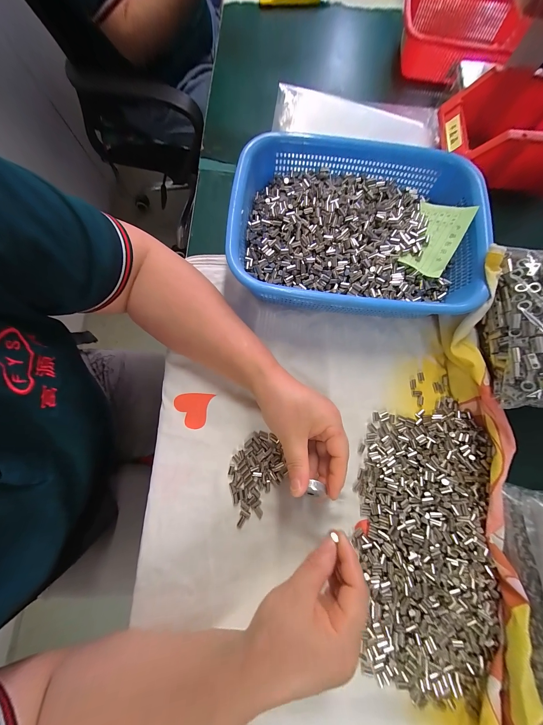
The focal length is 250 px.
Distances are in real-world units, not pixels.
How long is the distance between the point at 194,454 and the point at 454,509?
0.287 metres

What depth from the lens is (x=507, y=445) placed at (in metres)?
0.251

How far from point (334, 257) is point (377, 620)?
0.387 m

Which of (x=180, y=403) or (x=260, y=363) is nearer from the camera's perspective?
(x=260, y=363)

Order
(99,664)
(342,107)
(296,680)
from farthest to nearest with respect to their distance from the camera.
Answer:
(342,107) → (99,664) → (296,680)

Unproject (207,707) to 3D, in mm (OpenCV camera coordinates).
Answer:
(-45, 238, 170)

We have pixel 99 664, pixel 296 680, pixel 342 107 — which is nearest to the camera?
pixel 296 680

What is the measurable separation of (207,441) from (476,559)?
305 mm

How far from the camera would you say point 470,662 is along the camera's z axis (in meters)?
0.241

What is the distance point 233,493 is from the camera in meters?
0.272

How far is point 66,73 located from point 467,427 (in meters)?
1.098

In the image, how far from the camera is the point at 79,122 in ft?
2.348

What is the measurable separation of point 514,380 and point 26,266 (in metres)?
0.406

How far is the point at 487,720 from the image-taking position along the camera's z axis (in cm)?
22.1

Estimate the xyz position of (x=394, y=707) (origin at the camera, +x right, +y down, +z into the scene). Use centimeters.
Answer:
(11.9, 33.3, 23.7)

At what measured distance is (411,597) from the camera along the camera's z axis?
0.250m

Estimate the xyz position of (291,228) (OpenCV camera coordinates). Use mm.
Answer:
(24, -159, 291)

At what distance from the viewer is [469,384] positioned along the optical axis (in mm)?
286

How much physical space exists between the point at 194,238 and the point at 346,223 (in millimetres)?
293

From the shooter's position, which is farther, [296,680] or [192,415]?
[192,415]

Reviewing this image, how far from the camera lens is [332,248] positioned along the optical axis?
0.937ft

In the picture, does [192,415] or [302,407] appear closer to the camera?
[302,407]

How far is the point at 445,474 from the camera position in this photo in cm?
26.9
